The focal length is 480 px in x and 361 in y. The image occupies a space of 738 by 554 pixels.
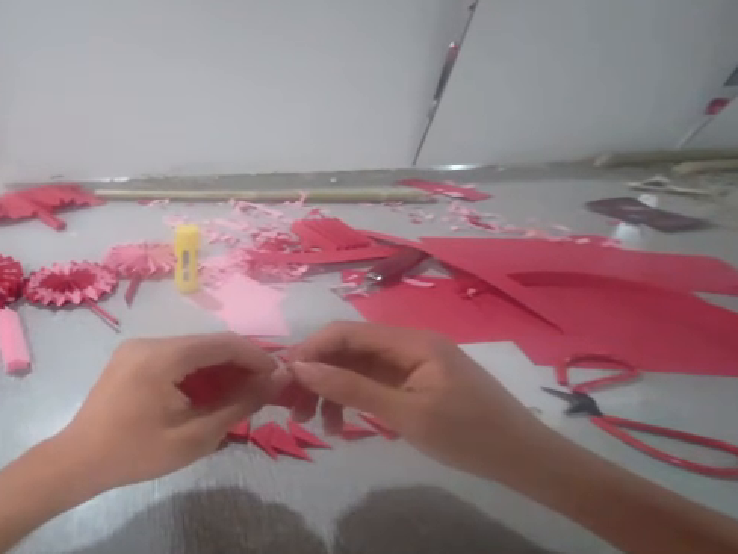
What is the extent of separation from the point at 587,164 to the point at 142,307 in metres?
1.04

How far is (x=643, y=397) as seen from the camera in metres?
0.50

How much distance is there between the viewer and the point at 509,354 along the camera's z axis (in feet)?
1.69

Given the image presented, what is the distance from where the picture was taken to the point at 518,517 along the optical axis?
34.9 cm

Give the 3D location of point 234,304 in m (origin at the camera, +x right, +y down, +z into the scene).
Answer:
(-0.127, 0.039, 0.500)

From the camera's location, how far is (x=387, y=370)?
0.30 meters

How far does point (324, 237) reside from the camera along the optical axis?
0.69 m

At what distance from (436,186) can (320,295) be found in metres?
0.51

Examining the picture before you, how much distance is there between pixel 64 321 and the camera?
16.19 inches

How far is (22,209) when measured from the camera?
0.63 meters

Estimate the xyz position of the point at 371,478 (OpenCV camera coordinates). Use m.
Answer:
(0.001, 0.171, 0.345)

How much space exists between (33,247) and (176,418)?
1.585 feet

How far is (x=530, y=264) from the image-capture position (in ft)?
2.25

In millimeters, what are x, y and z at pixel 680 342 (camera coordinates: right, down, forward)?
(244, 76, 590)

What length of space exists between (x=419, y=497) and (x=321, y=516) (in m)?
0.07

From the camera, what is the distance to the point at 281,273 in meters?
0.57

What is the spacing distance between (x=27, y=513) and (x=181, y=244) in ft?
1.12

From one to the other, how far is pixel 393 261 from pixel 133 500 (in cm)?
45.9
